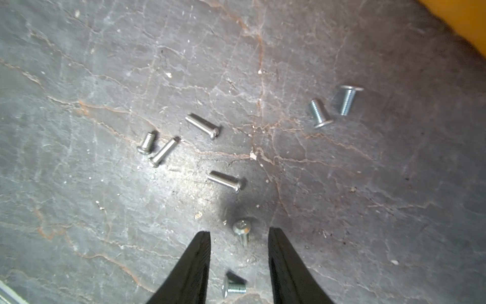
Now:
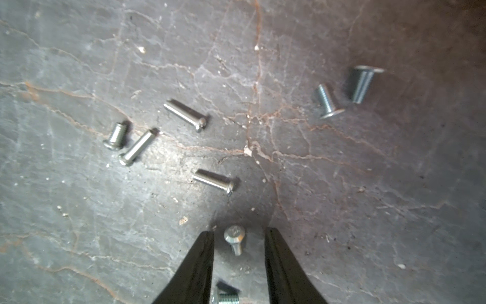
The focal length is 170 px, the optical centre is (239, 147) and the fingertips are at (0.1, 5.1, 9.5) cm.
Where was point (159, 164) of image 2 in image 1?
[180, 166]
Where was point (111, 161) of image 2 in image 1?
[141, 163]
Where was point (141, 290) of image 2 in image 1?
[160, 278]
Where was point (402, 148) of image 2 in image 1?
[387, 153]
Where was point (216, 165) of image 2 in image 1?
[227, 167]
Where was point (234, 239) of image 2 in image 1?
[241, 231]
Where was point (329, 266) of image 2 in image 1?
[327, 260]
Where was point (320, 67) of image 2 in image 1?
[312, 86]
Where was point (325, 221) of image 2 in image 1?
[321, 217]
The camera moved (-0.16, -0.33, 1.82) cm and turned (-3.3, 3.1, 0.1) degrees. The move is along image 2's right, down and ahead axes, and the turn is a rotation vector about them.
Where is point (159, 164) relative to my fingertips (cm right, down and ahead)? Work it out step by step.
In image 1: (180, 166)
Lens distortion: small
Without the rotation = (180, 166) rotated by (3.3, -3.1, -0.1) degrees = (170, 157)
Parallax in x = 170 - 159 = 11 px
Pixels from centre = 170 - 239 = -69 px
Depth = (focal length * move right - pixels from centre * move ahead) / parallax = (170 * (-0.16) - (-69) * 1.82) / 11 = (-27.2 - (-125.58)) / 11 = 98.38 / 11 = 8.9 cm
Right of the camera = (x - centre x) * depth / focal length = (159 - 239) * 8.9 / 170 = -4.2 cm
Down from the camera = (y - centre y) * depth / focal length = (164 - 147) * 8.9 / 170 = 0.9 cm
From the fingertips = (right, down, depth) - fingertips = (-4.2, 0.9, 8.9) - (0.1, 5.1, 9.5) = (-4.3, -4.2, -0.6) cm
If I closed now, would that point be between the fingertips? no
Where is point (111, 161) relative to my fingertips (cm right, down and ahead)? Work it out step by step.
In image 1: (141, 163)
Lens distortion: small
Without the rotation = (141, 163) rotated by (3.3, -3.1, -0.1) degrees = (129, 154)
Parallax in x = 129 - 111 = 18 px
Pixels from centre = 129 - 239 = -110 px
Depth = (focal length * move right - pixels from centre * move ahead) / parallax = (170 * (-0.16) - (-110) * 1.82) / 18 = (-27.2 - (-200.2)) / 18 = 173 / 18 = 9.6 cm
Right of the camera = (x - centre x) * depth / focal length = (111 - 239) * 9.6 / 170 = -7.2 cm
Down from the camera = (y - centre y) * depth / focal length = (161 - 147) * 9.6 / 170 = 0.8 cm
From the fingertips = (right, down, depth) - fingertips = (-7.2, 0.8, 9.6) - (0.1, 5.1, 9.5) = (-7.3, -4.3, 0.1) cm
If I closed now, would that point be between the fingertips? no
